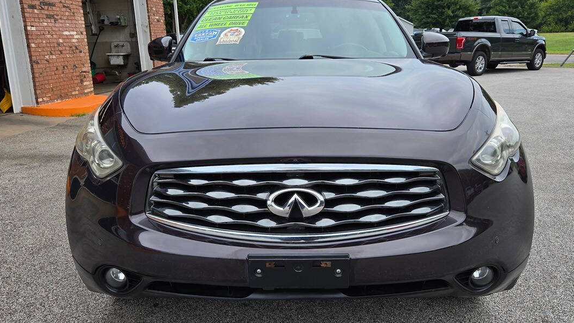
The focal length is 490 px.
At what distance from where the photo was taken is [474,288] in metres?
1.76

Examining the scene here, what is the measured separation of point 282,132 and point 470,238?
0.73 m

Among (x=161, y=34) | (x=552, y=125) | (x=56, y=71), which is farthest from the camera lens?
(x=161, y=34)

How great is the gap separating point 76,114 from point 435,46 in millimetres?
6226

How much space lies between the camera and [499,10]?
2429 inches

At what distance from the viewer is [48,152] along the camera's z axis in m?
5.39

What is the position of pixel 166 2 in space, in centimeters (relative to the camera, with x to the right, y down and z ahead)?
(-611, -805, 2478)

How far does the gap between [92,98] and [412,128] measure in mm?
8240

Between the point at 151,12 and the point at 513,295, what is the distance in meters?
11.7

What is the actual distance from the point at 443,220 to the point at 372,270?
0.30 m

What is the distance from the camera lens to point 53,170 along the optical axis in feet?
15.2

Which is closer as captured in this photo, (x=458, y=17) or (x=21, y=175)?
(x=21, y=175)

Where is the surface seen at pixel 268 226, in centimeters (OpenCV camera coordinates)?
(-6, 22, 166)

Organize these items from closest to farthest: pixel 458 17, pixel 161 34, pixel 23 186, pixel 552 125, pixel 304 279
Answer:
pixel 304 279 < pixel 23 186 < pixel 552 125 < pixel 161 34 < pixel 458 17

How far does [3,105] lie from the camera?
8.21 metres

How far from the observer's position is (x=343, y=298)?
1683 mm

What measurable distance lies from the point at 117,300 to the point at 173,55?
1.58 m

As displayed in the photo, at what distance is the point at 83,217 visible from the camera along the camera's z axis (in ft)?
5.86

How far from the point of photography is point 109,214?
173 centimetres

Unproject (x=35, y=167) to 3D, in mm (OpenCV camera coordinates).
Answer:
(-2434, 63, 4762)

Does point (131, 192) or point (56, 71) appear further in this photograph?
point (56, 71)

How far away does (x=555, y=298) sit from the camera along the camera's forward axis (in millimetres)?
2300

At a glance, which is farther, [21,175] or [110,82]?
[110,82]
